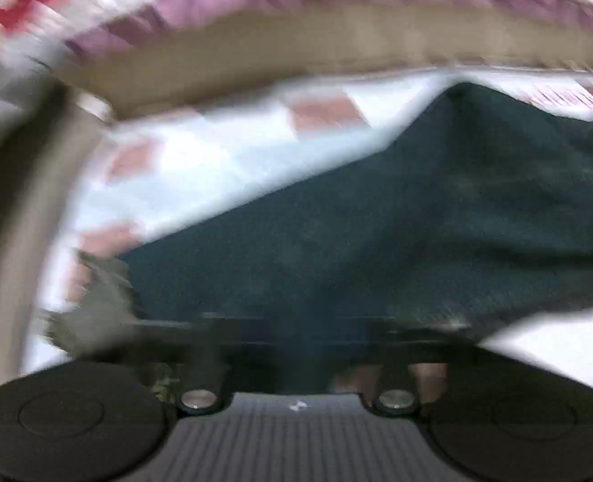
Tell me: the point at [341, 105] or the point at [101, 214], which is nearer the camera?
The point at [101, 214]
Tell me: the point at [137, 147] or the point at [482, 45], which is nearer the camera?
The point at [482, 45]
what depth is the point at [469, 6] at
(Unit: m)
About 0.276m
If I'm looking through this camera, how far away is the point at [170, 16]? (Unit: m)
About 0.280m
